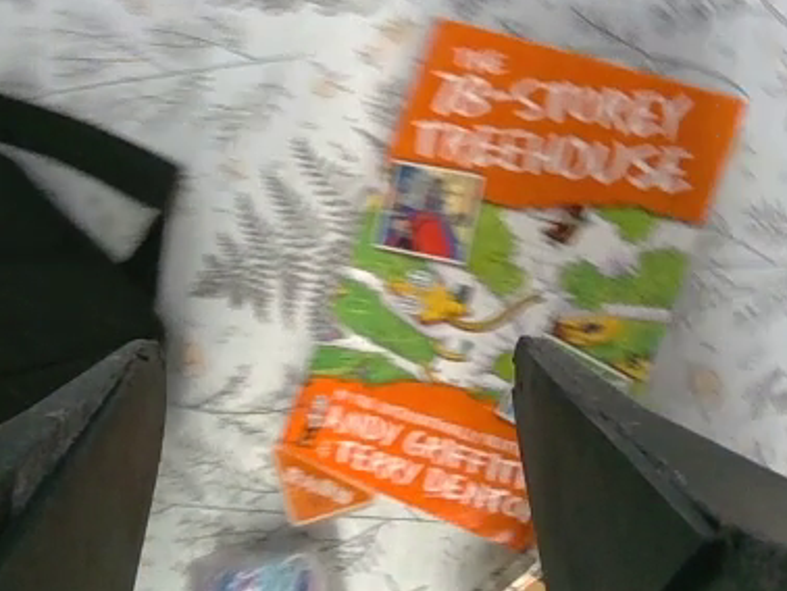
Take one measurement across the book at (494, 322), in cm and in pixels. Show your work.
Physical size ≈ 19.6 cm
Edges: (427, 510), (591, 58)
Size in the image = √((591 − 427)² + (510 − 58)²) = 481 px
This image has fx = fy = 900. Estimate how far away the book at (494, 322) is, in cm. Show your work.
Depth = focal length × physical size ÷ size in the image = 900 × 19.6 ÷ 481 = 36.7 cm
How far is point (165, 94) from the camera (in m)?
0.440
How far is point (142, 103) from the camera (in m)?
0.443
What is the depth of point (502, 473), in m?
0.360
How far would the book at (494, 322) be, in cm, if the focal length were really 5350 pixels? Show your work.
Depth = focal length × physical size ÷ size in the image = 5350 × 19.6 ÷ 481 = 218.0 cm
